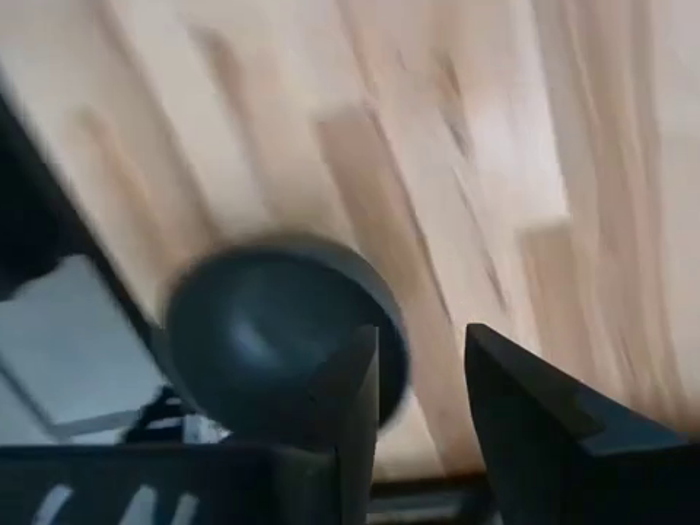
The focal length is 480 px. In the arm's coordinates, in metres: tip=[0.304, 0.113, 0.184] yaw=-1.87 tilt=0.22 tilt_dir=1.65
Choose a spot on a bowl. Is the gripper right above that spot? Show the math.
Bowl: pixel (264, 343)
Where the gripper would land: (468, 157)
Gap right in the picture ≈ -0.127 m
Gap up in the picture ≈ -0.125 m
Picture right, in the arm's axes = (cos(yaw), sin(yaw)) = (cos(-1.87), sin(-1.87)) = (-0.295, -0.956)
Picture up, in the arm's axes = (-sin(yaw), cos(yaw)) = (0.956, -0.295)
Move = gap right × picture right + gap up × picture up = -0.127 × (-0.295, -0.956) + (-0.125) × (0.956, -0.295) = (-0.082, 0.158) m
New position = tip + move = (0.304, 0.113) + (-0.082, 0.158) = (0.222, 0.271) m
Length of the move = √((-0.082)² + 0.158²) = 0.178 m
Lined up (within 0.02 m)? 0.178 ≥ 0.02, so no
